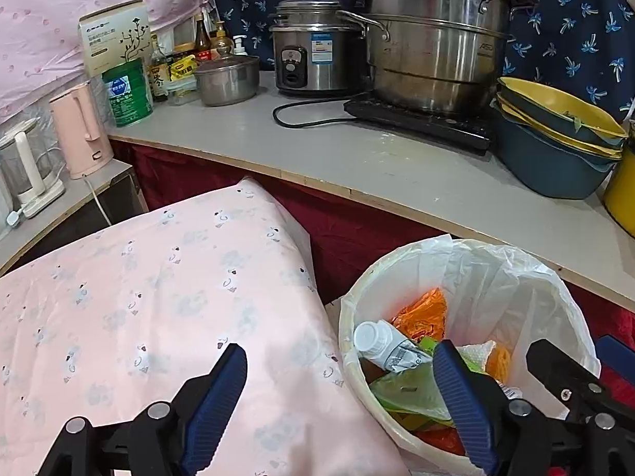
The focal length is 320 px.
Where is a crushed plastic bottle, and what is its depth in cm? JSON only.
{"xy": [381, 341], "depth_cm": 26.1}
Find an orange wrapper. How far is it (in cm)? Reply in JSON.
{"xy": [420, 312], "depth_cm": 36.9}
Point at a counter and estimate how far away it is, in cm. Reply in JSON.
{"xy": [337, 152], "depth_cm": 47.9}
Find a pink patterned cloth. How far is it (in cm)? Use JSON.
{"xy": [130, 318], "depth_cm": 29.0}
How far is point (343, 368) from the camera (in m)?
0.245
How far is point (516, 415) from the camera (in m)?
0.067
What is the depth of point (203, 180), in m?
0.681
